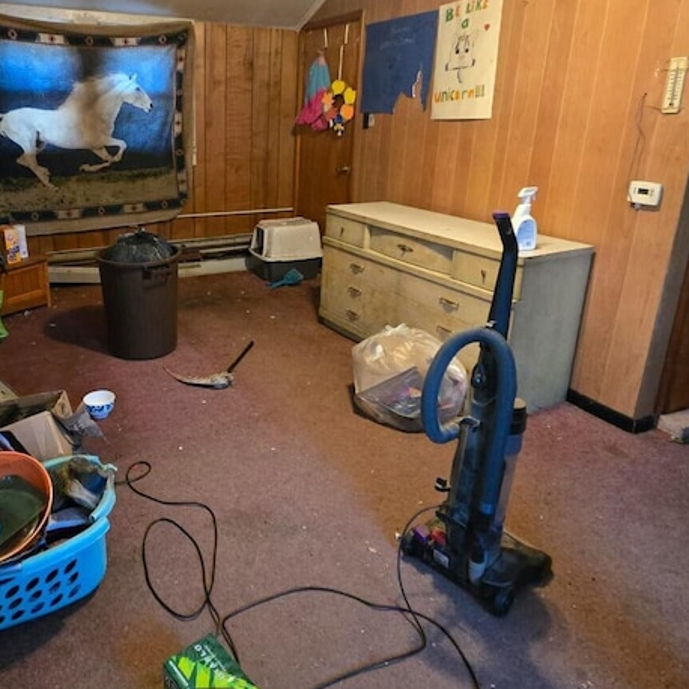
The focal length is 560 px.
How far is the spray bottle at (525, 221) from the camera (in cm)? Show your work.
Edge pixels: (524, 187), (525, 255)
Actual size ≈ 28.6 cm
Size in pixels = √((525 − 524)² + (255 − 187)²) = 68 px
Depth = focal length × actual size ÷ size in pixels = 560 × 28.6 ÷ 68 = 235.5 cm
